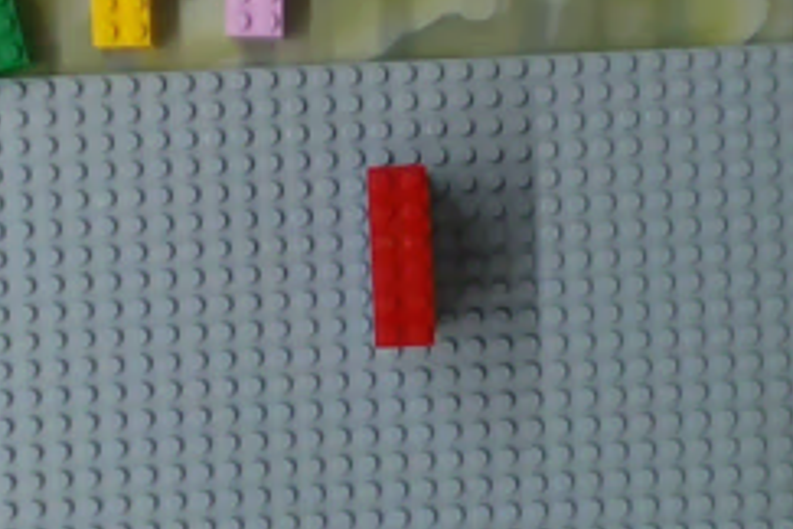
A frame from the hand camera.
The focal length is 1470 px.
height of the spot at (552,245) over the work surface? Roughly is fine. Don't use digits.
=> Zero centimetres.
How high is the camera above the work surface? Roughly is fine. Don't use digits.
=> Forty-two centimetres.
